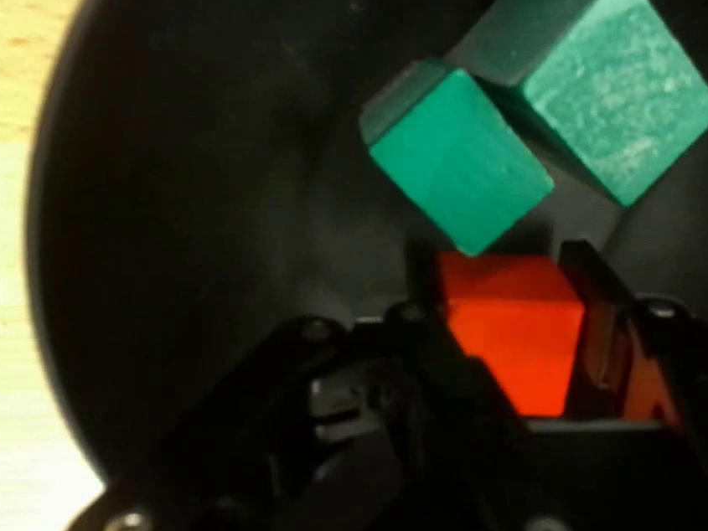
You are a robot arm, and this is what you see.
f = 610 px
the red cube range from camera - 14.2cm
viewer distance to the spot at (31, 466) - 18.9cm
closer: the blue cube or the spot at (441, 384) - no blue cube in view
